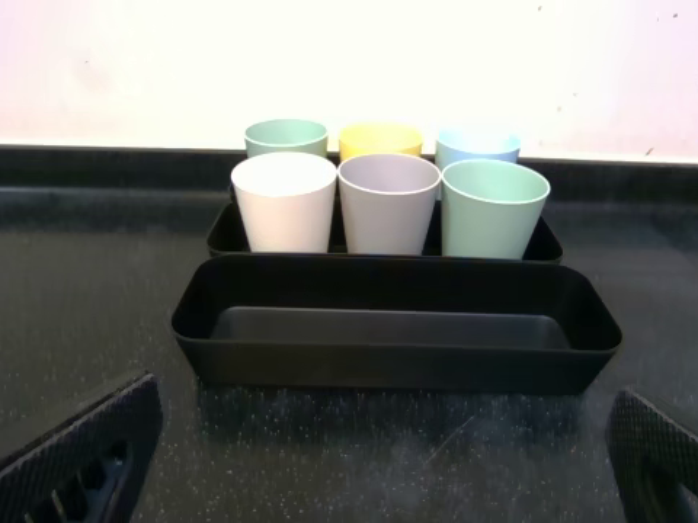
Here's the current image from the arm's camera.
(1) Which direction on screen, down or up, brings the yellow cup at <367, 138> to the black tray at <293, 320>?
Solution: Down
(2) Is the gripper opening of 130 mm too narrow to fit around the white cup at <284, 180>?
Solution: Nope
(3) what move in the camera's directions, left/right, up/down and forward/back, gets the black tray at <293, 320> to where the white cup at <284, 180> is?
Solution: Left: 10 mm, up: 104 mm, forward: 23 mm
